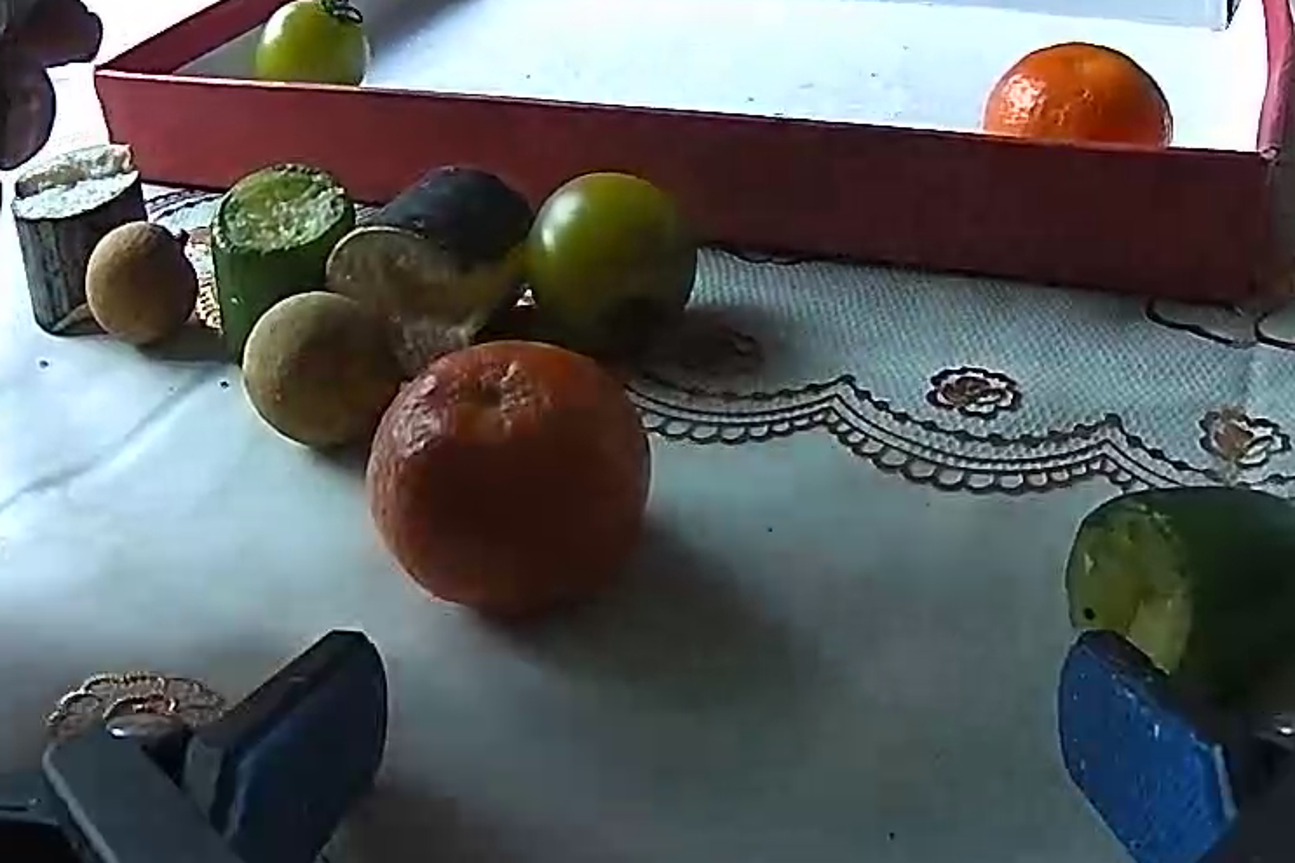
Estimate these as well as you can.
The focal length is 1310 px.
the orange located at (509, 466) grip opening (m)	0.042
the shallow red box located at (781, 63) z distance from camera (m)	0.395
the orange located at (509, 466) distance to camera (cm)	18.7
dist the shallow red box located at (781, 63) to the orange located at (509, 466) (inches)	9.3
